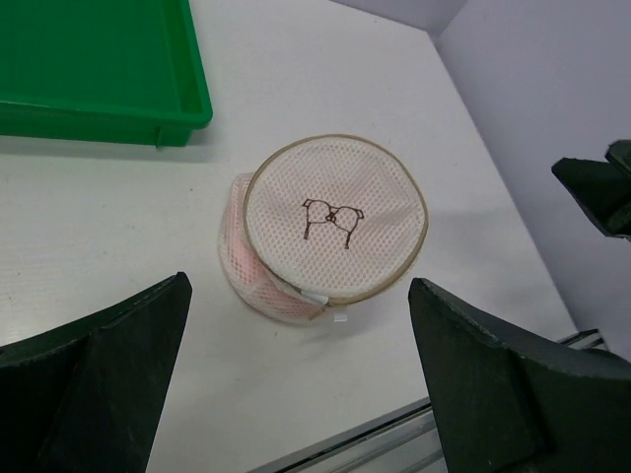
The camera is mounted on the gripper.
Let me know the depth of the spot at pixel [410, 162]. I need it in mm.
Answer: 628
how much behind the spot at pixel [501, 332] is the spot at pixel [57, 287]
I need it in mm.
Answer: 230
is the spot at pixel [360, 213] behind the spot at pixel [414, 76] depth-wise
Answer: Nope
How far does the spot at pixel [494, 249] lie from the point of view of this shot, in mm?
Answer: 636
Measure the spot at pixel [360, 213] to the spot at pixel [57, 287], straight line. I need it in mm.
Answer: 266
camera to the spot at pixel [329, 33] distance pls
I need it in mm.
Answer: 680
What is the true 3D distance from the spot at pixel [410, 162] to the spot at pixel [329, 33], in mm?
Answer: 278
